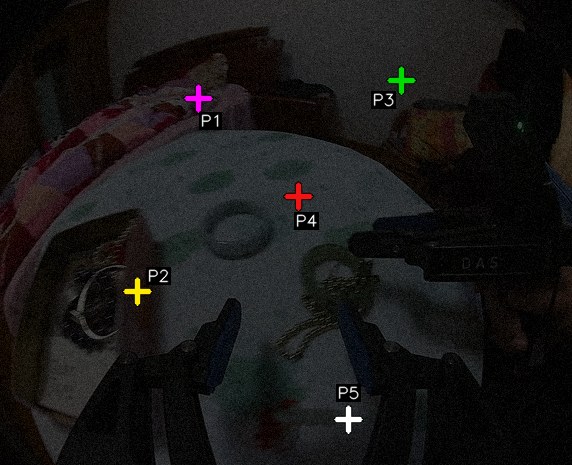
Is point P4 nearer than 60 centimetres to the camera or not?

yes

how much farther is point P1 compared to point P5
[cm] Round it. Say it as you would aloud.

ninety centimetres

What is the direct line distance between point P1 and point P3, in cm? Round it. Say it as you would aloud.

one hundred forty-four centimetres

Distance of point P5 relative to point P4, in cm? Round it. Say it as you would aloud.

twenty-three centimetres

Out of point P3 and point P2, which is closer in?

point P2

